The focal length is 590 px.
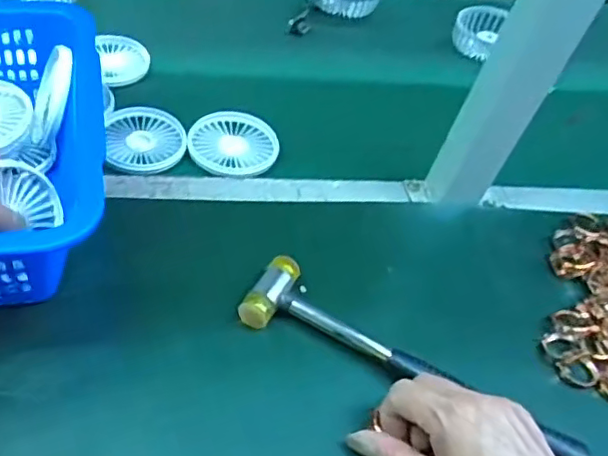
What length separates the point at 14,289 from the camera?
15.14 inches

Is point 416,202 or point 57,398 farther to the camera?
point 416,202

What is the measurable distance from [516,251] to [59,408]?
1.315 feet

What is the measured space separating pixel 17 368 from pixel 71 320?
0.053 m

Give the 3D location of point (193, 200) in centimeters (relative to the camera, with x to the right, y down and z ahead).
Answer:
(-10.0, -2.4, 51.8)

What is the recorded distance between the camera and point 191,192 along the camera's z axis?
1.719ft

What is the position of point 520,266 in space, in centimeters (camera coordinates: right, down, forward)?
(17.6, 3.3, 54.5)

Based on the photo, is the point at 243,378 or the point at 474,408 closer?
the point at 474,408

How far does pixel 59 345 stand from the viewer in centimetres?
40.1

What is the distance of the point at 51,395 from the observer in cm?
37.3

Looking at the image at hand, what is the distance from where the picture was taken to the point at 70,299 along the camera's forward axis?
42.9 centimetres

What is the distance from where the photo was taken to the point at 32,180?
40.6 centimetres

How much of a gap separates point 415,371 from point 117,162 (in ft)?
1.032

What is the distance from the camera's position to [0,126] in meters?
0.459

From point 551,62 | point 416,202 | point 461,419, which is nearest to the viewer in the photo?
point 461,419

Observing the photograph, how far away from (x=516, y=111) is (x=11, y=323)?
1.360 ft

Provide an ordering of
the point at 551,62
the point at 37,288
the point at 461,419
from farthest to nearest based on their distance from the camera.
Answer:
the point at 551,62 → the point at 37,288 → the point at 461,419

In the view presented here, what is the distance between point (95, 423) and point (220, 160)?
0.279 m

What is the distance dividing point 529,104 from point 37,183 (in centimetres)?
37.3

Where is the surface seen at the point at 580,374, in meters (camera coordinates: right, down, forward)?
(0.196, 0.108, 0.480)

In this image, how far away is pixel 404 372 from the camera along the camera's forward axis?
0.431m

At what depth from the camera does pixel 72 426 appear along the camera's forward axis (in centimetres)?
36.4

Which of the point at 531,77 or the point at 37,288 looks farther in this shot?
the point at 531,77
